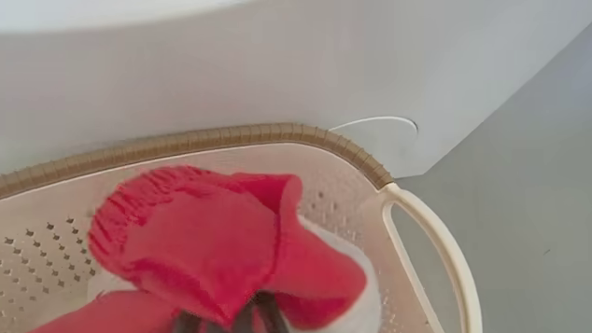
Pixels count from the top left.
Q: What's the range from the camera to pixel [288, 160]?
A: 31.5 cm
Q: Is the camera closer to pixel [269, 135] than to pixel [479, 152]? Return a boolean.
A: True
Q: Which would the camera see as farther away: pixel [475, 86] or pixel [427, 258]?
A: Pixel [427, 258]
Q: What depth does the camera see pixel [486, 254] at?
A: 45.8 cm
